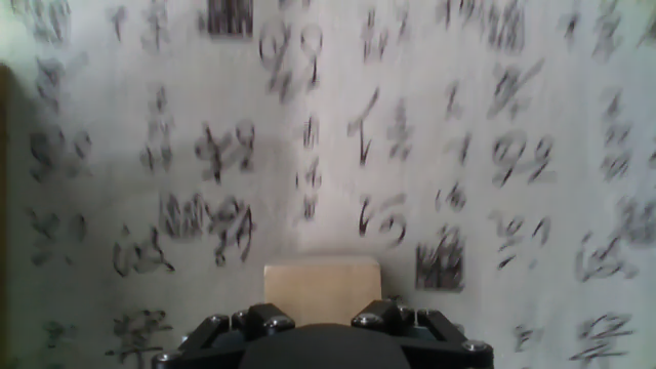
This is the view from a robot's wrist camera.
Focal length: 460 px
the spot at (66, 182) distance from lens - 30.0 centimeters
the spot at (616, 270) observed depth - 30.9 centimeters
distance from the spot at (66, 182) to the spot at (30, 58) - 8.3 centimeters
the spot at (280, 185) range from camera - 30.3 centimeters
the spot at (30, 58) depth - 30.0 centimeters
